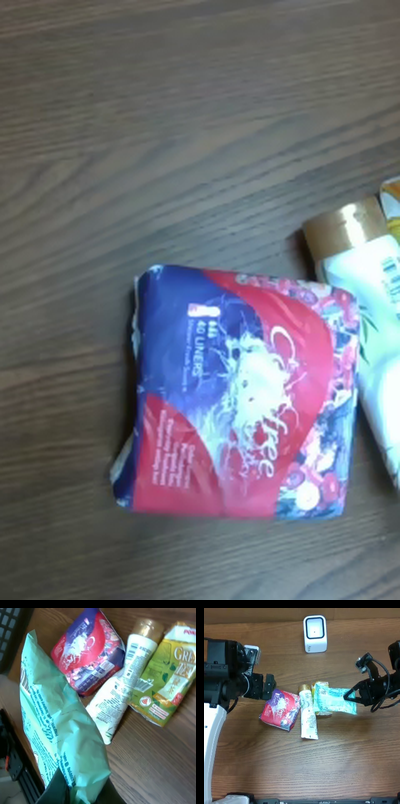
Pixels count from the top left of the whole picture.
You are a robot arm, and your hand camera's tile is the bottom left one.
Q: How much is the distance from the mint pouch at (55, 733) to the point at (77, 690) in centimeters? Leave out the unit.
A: 25.2
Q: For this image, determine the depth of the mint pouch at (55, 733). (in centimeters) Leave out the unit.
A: 7.8
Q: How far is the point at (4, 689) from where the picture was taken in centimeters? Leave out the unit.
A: 59.9
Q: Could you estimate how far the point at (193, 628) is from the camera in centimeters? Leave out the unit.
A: 22.3
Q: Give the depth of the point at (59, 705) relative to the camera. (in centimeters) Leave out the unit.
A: 8.4
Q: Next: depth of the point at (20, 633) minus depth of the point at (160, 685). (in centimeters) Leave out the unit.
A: 29.1
